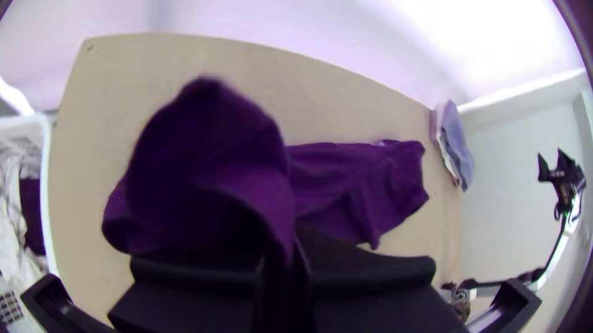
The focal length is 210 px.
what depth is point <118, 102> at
approx. 0.210 meters
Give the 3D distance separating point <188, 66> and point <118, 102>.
approx. 0.113 meters
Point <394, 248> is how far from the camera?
approx. 0.397 meters
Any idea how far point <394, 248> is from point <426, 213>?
approx. 0.191 meters
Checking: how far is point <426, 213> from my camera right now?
approx. 0.489 meters
